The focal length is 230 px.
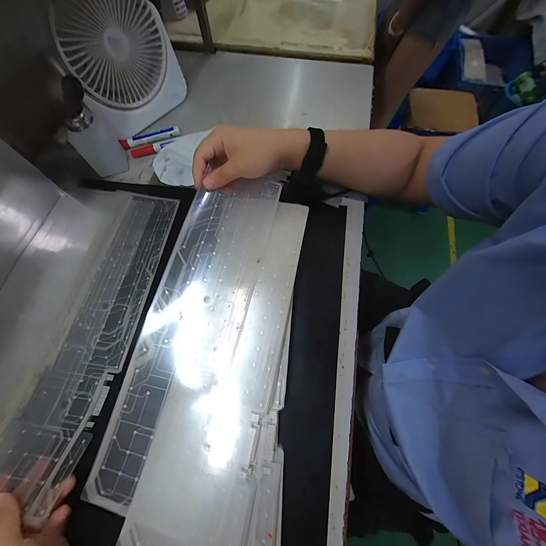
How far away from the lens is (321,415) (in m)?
0.28

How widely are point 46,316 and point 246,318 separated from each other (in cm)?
28.4

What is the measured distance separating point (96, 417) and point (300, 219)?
14.32 inches

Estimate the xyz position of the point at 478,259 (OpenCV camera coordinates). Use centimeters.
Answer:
(21.7, -1.4, 24.7)

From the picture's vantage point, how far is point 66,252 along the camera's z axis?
14.37 inches

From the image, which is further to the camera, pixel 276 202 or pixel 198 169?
pixel 276 202

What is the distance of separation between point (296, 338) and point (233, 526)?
18.9cm

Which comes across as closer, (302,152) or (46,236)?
(302,152)

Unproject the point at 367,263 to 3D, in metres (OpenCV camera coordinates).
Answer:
(0.307, -0.032, 0.763)

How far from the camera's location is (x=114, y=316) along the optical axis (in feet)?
1.08

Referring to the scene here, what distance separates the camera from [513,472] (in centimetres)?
17.0

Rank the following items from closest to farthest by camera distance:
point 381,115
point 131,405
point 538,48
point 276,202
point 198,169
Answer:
1. point 131,405
2. point 198,169
3. point 276,202
4. point 381,115
5. point 538,48

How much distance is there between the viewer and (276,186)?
34.8 centimetres

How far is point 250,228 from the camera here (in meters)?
0.33

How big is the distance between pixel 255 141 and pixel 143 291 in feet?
0.86

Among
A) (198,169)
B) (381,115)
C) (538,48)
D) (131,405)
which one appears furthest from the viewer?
(538,48)

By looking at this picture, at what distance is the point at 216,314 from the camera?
0.29 meters

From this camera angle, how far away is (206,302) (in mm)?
291

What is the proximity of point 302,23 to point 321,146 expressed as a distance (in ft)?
1.79

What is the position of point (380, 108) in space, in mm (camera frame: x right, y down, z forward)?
(481, -738, 1049)

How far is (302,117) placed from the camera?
648mm

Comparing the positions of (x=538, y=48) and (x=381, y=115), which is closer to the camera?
(x=381, y=115)

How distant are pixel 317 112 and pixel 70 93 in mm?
535
